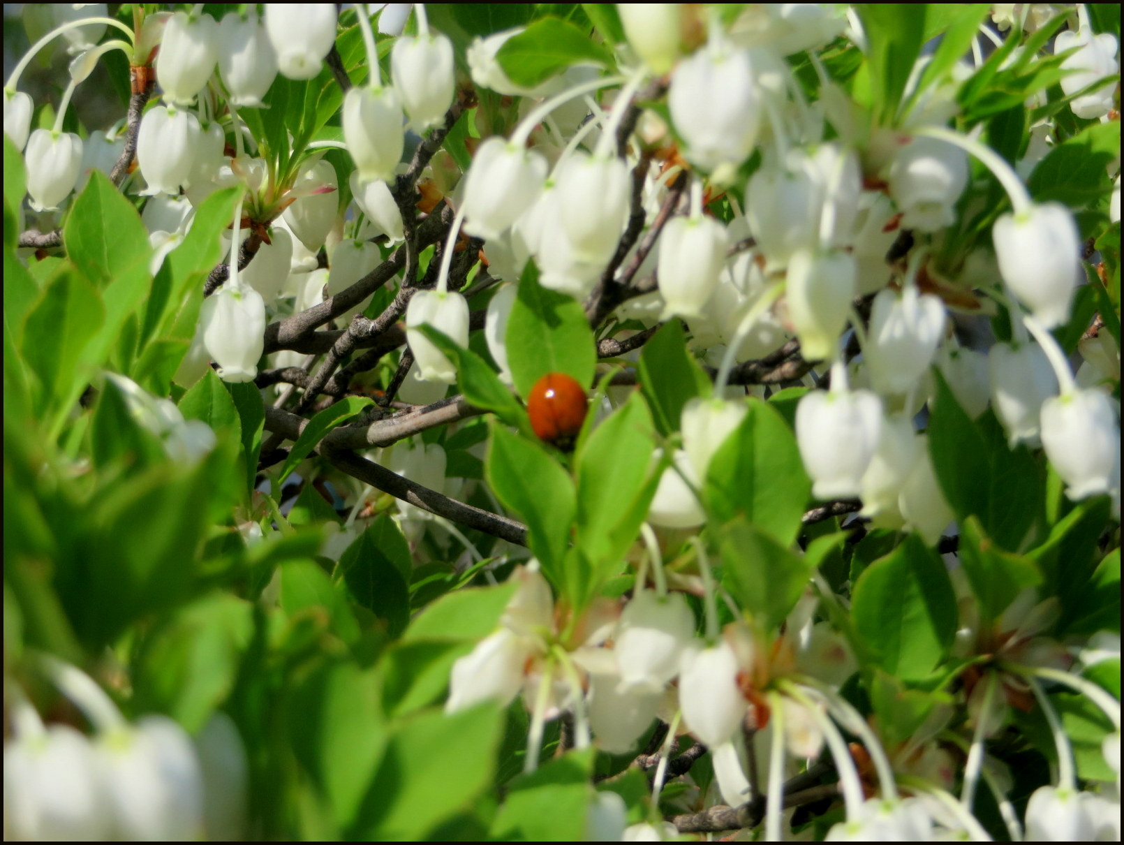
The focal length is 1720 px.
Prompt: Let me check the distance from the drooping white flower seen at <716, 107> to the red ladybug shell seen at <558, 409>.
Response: 2.4 cm

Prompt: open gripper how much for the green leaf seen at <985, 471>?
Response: 0.6 cm

